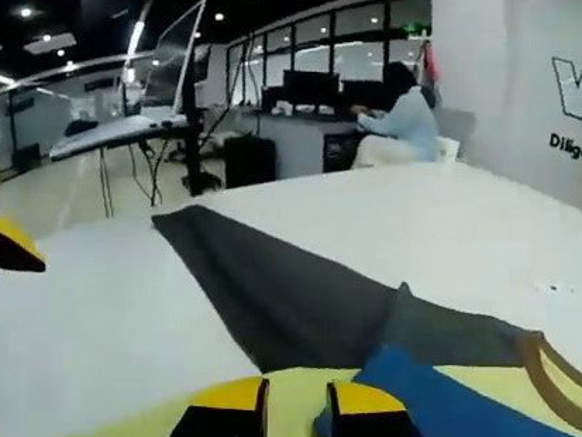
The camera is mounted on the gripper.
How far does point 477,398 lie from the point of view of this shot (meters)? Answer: Around 0.136 m.
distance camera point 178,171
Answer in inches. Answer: Its depth is about 149.4 in.
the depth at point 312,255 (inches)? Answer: I'd estimate 12.2 in.
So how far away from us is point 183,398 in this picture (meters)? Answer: About 0.150 m.
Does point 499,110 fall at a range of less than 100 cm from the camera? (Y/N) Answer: N
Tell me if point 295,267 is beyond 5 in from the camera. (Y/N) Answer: Y
